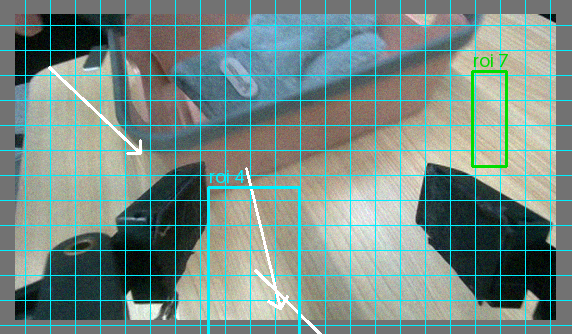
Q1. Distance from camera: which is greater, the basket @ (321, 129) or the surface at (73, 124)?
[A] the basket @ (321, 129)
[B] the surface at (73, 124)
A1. B

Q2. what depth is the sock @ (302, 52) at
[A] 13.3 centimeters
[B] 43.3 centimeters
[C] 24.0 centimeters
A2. C

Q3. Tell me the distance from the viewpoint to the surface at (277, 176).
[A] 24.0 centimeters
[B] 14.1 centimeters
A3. A

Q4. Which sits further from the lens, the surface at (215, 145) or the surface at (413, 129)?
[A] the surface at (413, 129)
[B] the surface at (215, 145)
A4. A

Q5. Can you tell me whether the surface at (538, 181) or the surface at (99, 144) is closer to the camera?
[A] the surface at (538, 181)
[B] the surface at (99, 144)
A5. A

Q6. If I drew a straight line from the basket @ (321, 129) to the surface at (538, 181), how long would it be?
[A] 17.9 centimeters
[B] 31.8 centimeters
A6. A

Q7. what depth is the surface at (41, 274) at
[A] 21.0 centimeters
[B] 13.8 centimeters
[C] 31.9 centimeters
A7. A

